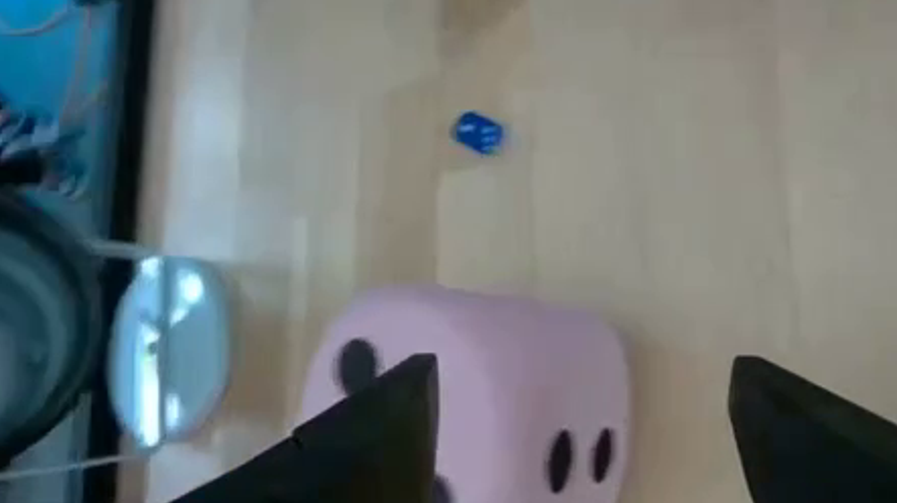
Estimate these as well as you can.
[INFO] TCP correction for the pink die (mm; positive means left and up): (6, -45)
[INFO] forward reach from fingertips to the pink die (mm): 53
